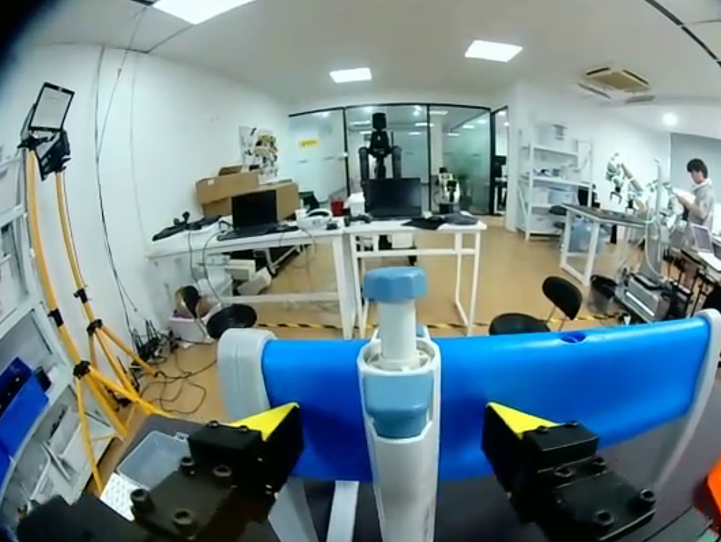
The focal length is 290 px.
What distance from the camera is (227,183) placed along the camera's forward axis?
276.0 cm

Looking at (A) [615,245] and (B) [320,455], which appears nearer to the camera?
(B) [320,455]

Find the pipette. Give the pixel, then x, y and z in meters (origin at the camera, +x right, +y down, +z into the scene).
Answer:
(399, 493), at (0.011, 0.074, 0.075)

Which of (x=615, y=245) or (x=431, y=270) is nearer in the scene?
(x=431, y=270)

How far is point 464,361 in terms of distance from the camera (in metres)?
0.097

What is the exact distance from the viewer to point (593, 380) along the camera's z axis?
0.287 feet

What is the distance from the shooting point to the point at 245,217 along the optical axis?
1.859 m

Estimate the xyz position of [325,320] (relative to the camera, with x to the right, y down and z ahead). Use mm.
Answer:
(-265, 372, 2154)

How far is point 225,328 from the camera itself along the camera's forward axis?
143.0cm

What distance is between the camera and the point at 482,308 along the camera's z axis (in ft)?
6.892

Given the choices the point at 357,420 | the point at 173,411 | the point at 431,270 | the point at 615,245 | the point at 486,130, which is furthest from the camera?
the point at 486,130

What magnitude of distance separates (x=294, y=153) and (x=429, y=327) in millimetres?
4847

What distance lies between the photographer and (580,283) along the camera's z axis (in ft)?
7.669

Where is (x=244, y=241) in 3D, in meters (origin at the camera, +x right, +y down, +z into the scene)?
(-0.696, -0.185, 1.627)

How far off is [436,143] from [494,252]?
283.3 centimetres

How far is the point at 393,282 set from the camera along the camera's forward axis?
74 millimetres

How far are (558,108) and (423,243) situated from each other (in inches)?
126.78

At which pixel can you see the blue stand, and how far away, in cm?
[582,384], 8.8 cm

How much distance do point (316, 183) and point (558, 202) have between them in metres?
4.413
